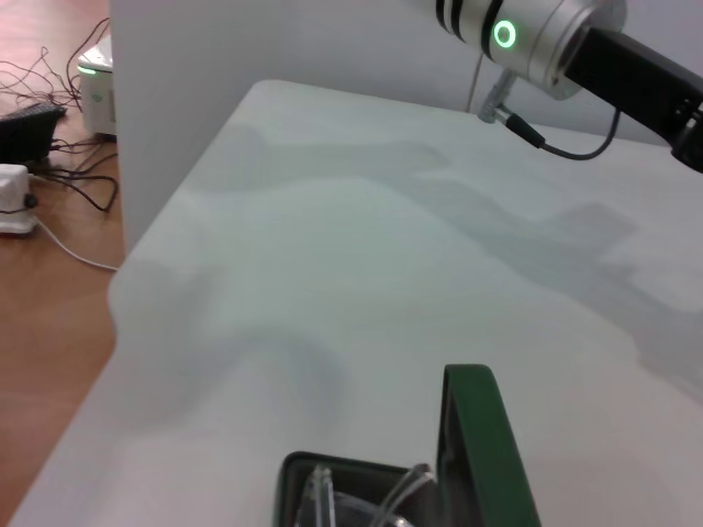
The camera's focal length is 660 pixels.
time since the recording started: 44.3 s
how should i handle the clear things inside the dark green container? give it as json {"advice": "lift them out gently one at a time and don't squeeze hard, in case they're fragile"}
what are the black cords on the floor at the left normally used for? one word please power
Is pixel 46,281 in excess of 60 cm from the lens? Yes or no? yes
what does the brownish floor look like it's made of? wood or wood-look laminate
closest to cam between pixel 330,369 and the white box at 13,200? That's pixel 330,369.
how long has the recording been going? 44.3 seconds
